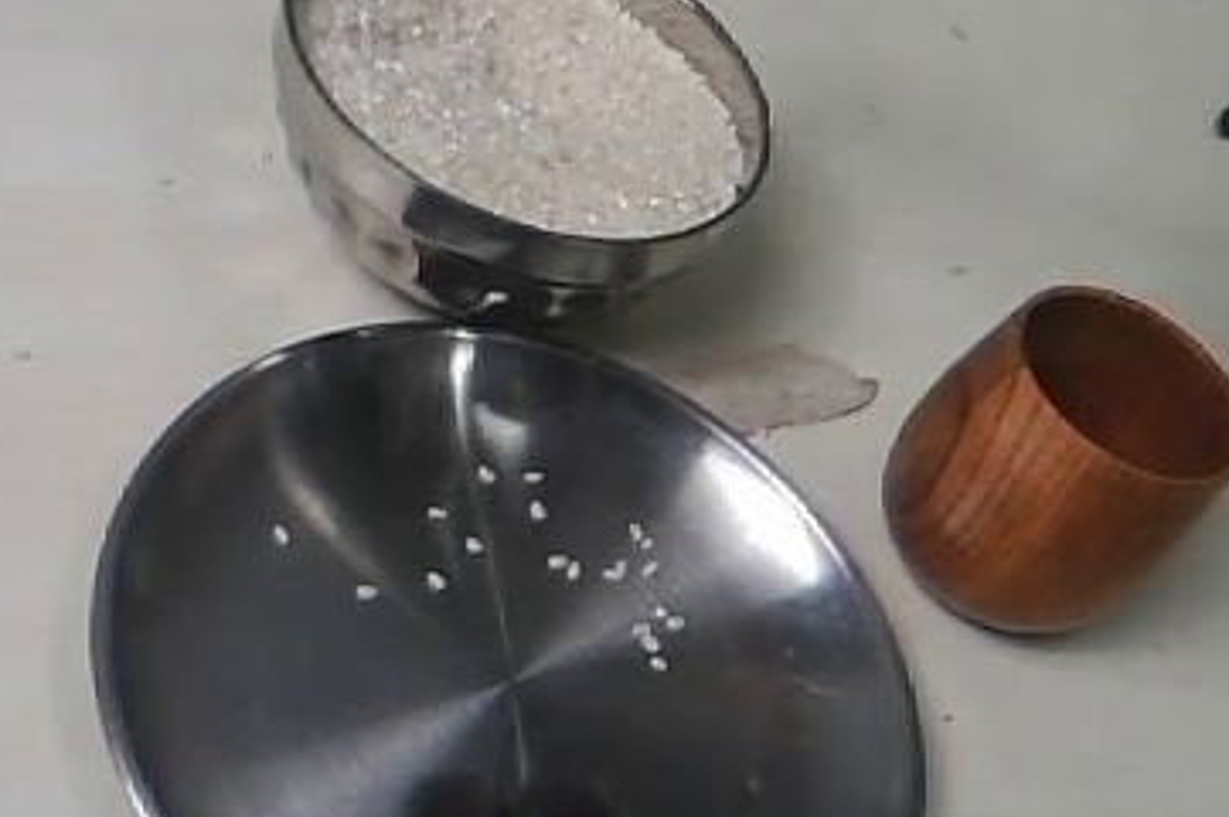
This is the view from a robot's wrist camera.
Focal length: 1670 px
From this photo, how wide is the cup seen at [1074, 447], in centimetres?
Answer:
Best guess: 9.8 centimetres.
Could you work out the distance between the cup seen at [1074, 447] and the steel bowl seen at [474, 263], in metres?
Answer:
Estimated: 0.157 metres.
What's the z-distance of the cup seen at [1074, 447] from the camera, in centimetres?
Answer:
The camera is 42.1 centimetres from the cup seen at [1074, 447].
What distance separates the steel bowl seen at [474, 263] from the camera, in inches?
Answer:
That's 16.6 inches.
